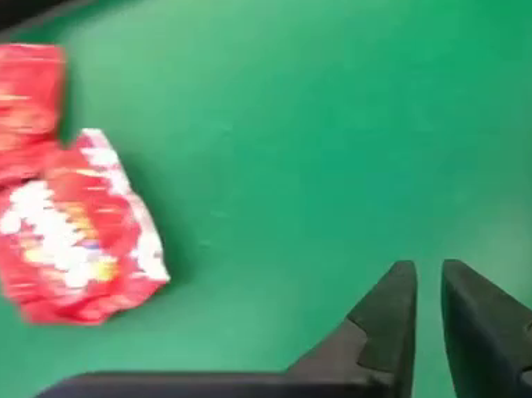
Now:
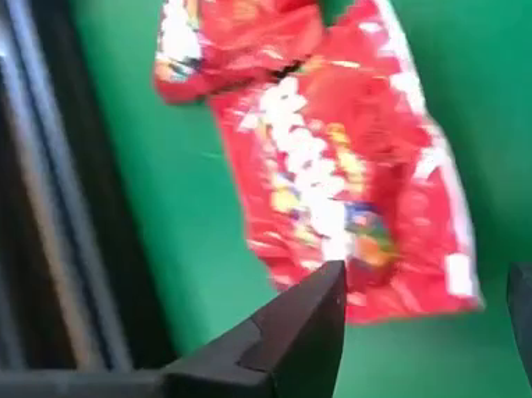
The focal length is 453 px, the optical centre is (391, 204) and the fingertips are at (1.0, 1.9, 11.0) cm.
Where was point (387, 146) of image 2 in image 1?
[109, 211]
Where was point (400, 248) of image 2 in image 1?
[122, 267]
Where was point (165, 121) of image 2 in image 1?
out of view
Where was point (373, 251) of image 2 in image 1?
[105, 272]
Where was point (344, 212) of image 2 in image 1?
[83, 252]
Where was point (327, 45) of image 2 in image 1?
[64, 161]
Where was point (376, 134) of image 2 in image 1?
[102, 205]
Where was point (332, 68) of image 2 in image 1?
[68, 173]
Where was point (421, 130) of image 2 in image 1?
[129, 199]
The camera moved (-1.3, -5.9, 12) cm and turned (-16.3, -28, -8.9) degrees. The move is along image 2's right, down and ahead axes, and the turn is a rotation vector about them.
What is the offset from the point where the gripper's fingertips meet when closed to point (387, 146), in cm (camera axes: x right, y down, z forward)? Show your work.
In image 1: (109, 211)
Lens distortion: small
Corrected for the turn = (109, 211) rotated by (16.3, 28, 8.9) degrees = (366, 63)
Disparity in y = 63 - 146 = -83 px
Pixels from centre = 63 - 204 = -141 px
Depth = (focal length × move down - pixels from centre × move ahead) / disparity = (453 × (-5.9) - (-141) × 12) / (-83) = (-2672.7 - (-1692)) / (-83) = -980.7 / (-83) = 11.8 cm
Right of the camera = (x - centre x) × depth / focal length = (387 - 391) × 11.8 / 453 = -0.1 cm
Down from the camera = (y - centre y) × depth / focal length = (146 - 204) × 11.8 / 453 = -1.5 cm
Offset = (right, down, depth) - fingertips = (-0.1, -1.5, 11.8) - (1.0, 1.9, 11.0) = (-1.1, -3.4, 0.8) cm
Between the fingers? no
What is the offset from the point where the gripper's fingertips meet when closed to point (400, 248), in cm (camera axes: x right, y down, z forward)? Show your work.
In image 1: (122, 267)
Lens distortion: small
Corrected for the turn = (122, 267) rotated by (16.3, 28, 8.9) degrees = (373, 115)
Disparity in y = 115 - 248 = -133 px
Pixels from centre = 115 - 204 = -89 px
Depth = (focal length × move down - pixels from centre × move ahead) / disparity = (453 × (-5.9) - (-89) × 12) / (-133) = (-2672.7 - (-1068)) / (-133) = -1604.7 / (-133) = 12.1 cm
Right of the camera = (x - centre x) × depth / focal length = (400 - 391) × 12.1 / 453 = 0.2 cm
Down from the camera = (y - centre y) × depth / focal length = (248 - 204) × 12.1 / 453 = 1.2 cm
Offset = (right, down, depth) - fingertips = (0.2, 1.2, 12.1) - (1.0, 1.9, 11.0) = (-0.8, -0.7, 1.1) cm
Between the fingers? maybe
